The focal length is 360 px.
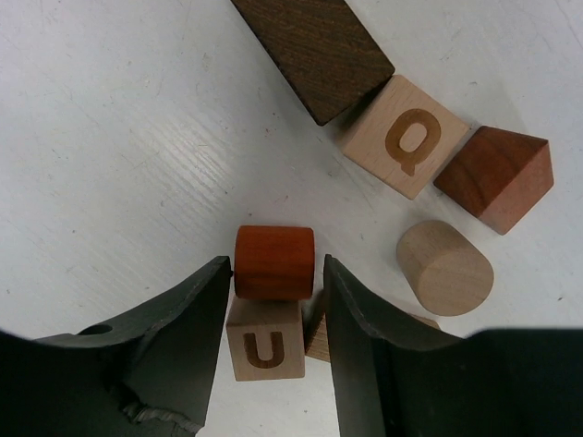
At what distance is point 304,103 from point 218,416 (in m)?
0.173

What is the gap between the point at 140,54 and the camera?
13.6 centimetres

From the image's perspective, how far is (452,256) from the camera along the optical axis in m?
0.132

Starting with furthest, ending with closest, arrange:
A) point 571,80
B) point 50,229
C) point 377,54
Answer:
point 50,229, point 571,80, point 377,54

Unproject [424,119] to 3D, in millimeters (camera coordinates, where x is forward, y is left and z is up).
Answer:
(115, -42, 31)

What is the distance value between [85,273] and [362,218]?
5.15 inches

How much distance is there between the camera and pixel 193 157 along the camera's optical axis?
149mm

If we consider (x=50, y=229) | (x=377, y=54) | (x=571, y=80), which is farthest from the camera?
(x=50, y=229)

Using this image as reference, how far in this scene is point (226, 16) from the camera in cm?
13.2

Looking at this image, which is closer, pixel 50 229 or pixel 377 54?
pixel 377 54

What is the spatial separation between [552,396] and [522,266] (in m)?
0.159

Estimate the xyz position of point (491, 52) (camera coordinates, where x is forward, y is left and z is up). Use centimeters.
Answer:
(13.5, -7.4, 6.2)

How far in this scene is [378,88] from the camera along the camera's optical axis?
0.119 metres

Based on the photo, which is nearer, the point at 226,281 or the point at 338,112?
the point at 338,112

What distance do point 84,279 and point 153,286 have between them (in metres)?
0.033

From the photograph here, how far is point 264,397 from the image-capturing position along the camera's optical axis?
0.194 meters

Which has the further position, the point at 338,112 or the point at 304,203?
the point at 304,203

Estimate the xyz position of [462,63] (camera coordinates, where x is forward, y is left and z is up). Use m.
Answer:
(0.136, -0.064, 0.059)

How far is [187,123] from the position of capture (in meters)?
0.145

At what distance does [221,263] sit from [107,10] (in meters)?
0.101

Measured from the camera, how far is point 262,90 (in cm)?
14.0

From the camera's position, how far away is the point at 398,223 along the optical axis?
158mm

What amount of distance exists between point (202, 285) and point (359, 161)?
6.4cm
